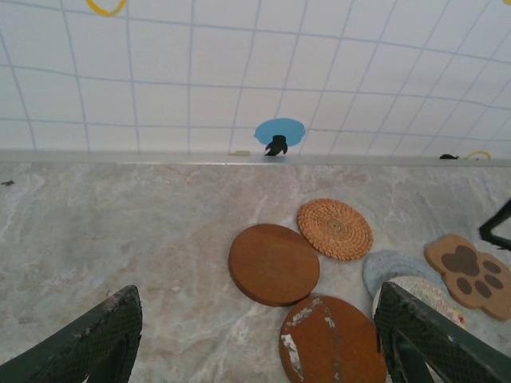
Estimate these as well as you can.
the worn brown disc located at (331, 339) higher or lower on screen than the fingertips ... Lower.
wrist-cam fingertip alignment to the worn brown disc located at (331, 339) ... 0.077 m to the right; 0.205 m down.
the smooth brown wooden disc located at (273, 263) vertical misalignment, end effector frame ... 0.171 m down.
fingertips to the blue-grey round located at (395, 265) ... 0.366 m.
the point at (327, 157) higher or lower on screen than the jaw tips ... Higher.
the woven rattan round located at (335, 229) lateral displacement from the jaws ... 0.110 m to the right.
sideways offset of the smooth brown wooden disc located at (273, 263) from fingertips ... 0.020 m to the right.
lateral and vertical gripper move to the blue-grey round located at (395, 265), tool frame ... 0.182 m to the right; 0.198 m down.
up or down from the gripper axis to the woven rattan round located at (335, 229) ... Down.
